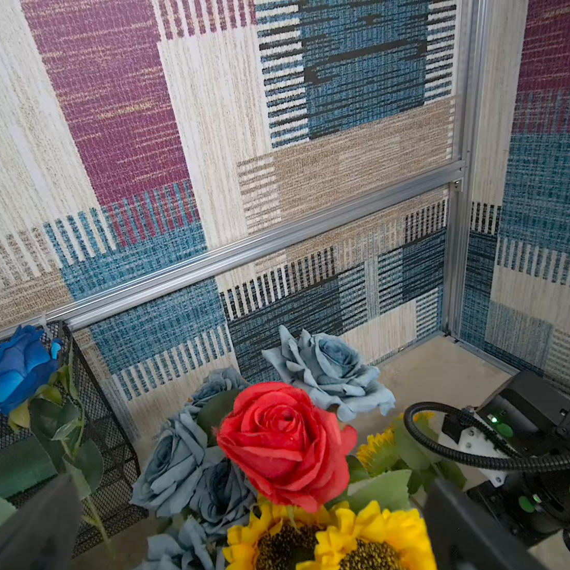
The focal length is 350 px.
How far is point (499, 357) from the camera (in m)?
0.847
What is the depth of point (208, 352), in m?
0.646
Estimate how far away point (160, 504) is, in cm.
25.0
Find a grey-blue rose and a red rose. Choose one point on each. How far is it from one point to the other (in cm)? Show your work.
Grey-blue rose: pixel (316, 362), depth ≈ 24.3 cm
Red rose: pixel (282, 439), depth ≈ 20.1 cm
Difference across the image ≈ 4.4 cm
Depth difference = 24.3 − 20.1 = 4.2 cm
Straight-line distance = √(difference across the image² + depth difference²) = √(4.4² + 4.2²) = 6.1 cm
